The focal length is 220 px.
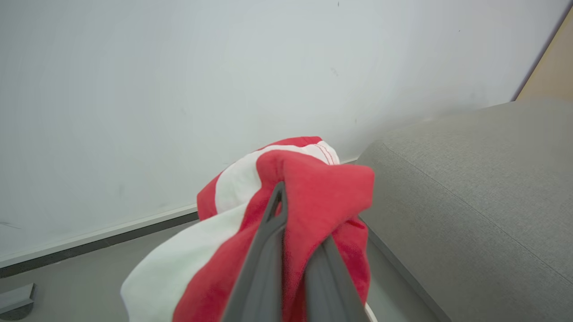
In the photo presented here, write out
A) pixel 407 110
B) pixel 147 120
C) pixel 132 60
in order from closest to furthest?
pixel 132 60 → pixel 147 120 → pixel 407 110

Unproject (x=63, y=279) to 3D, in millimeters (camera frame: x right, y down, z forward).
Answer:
(-611, 299, 559)

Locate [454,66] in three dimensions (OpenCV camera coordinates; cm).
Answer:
(68.5, -42.8, 86.6)

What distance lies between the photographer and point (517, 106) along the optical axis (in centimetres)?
65.4

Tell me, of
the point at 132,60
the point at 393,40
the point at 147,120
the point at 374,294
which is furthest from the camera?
the point at 393,40

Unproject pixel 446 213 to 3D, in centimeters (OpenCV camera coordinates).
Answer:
(31.1, 8.4, 41.9)

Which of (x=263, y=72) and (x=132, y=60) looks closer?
(x=132, y=60)

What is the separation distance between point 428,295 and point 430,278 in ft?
0.214

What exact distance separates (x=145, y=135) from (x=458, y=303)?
77.8 centimetres

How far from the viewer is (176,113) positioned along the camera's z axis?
1.716ft

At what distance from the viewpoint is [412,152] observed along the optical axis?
508 mm

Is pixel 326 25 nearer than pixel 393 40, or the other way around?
pixel 326 25

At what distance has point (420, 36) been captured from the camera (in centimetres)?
70.6

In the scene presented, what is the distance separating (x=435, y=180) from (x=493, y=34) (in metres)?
0.896

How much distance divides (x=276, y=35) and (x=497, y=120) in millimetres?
635

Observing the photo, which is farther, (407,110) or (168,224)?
(407,110)

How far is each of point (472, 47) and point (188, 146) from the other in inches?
44.51

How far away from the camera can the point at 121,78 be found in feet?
1.430

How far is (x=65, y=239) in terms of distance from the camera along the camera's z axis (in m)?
0.574

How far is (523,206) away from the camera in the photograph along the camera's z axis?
1.193ft

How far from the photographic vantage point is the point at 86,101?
0.430 meters

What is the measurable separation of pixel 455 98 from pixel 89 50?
1.325 metres

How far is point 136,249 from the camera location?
2.112 ft
